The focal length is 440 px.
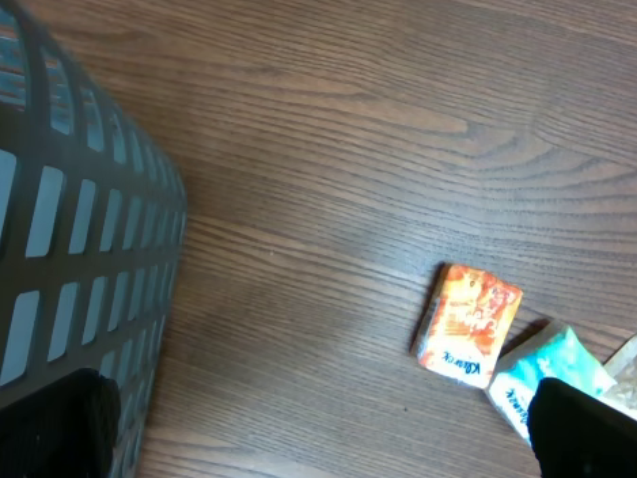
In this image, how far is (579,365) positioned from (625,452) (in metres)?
0.264

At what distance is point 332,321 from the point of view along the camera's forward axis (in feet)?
1.094

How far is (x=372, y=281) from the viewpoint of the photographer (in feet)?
1.092

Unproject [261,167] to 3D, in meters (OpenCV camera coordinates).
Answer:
(-0.043, -0.054, 0.337)

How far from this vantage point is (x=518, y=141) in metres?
0.332

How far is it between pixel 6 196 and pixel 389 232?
259 millimetres

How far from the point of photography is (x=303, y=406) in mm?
333

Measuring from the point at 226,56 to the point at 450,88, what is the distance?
0.567 ft

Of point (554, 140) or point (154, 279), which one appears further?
point (554, 140)

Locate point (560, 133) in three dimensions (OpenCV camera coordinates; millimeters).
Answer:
(183, -80, 331)

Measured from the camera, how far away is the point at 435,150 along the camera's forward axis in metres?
0.333

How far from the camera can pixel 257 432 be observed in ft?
1.095

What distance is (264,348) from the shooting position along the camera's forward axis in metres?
0.334

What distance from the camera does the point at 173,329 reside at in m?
0.337

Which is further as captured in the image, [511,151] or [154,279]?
[511,151]

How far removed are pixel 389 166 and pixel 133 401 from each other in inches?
9.28

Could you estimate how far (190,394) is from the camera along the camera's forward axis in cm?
33.6

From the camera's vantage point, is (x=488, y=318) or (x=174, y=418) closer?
(x=488, y=318)

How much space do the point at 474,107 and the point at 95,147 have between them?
0.271 m

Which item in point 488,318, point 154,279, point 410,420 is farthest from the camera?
point 410,420

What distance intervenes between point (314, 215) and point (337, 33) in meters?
0.140

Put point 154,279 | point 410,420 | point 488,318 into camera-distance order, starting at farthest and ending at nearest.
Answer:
point 410,420, point 488,318, point 154,279

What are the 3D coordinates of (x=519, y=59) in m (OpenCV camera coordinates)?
(0.153, -0.137, 0.333)
